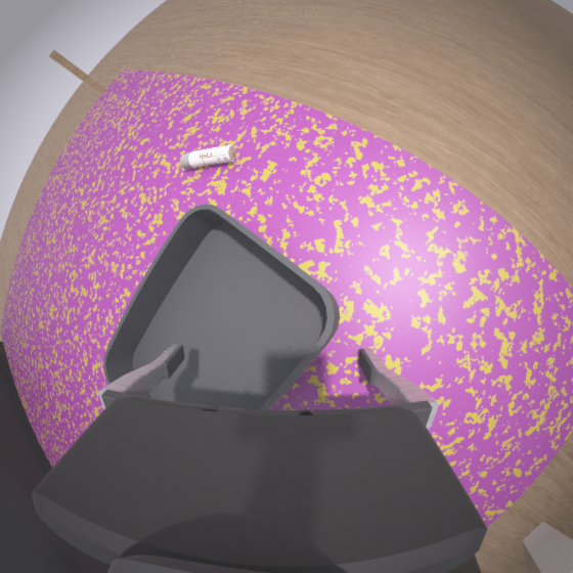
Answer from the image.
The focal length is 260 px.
Compare the depth of the spot at pixel (178, 58) and the battery located at (209, 157). Which is farther?
a: the spot at pixel (178, 58) b: the battery located at (209, 157)
a: the spot at pixel (178, 58)
Compare the depth of the spot at pixel (530, 189) and the tray located at (223, 316). Which is farther?
a: the tray located at (223, 316) b: the spot at pixel (530, 189)
b: the spot at pixel (530, 189)
Compare the depth of the spot at pixel (381, 79) and the spot at pixel (309, 248). Which is farther?
a: the spot at pixel (381, 79) b: the spot at pixel (309, 248)
a: the spot at pixel (381, 79)
Say whether the spot at pixel (279, 235) is located less than 3.8in from the camera that shot this.
a: Yes b: No
b: No
I'd like the distance from the camera to the spot at pixel (200, 332).
a: 7.4in b: 4.9in
a: 7.4in
